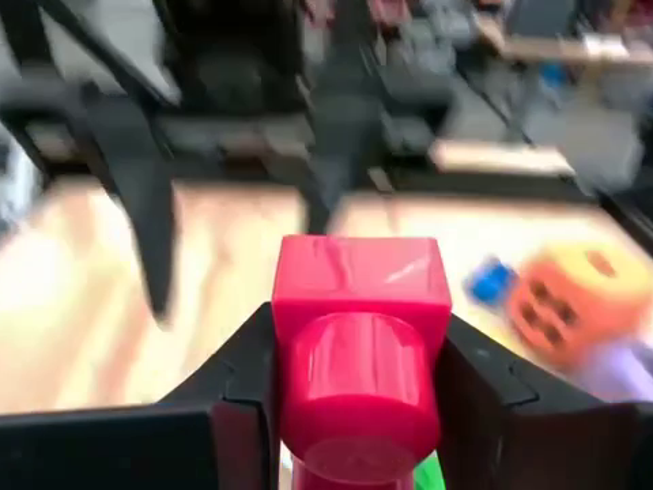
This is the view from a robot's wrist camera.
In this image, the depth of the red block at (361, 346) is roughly 7 centimeters.
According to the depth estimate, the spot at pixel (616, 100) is 384 centimeters from the camera.
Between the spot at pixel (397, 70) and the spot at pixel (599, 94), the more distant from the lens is the spot at pixel (599, 94).
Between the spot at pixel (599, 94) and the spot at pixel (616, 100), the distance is 14 centimeters.
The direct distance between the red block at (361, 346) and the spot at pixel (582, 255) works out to 36 centimeters.
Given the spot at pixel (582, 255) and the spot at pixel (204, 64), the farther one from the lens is the spot at pixel (582, 255).
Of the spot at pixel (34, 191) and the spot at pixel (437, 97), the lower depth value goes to the spot at pixel (437, 97).
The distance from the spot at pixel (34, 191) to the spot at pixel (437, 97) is 50 centimeters.
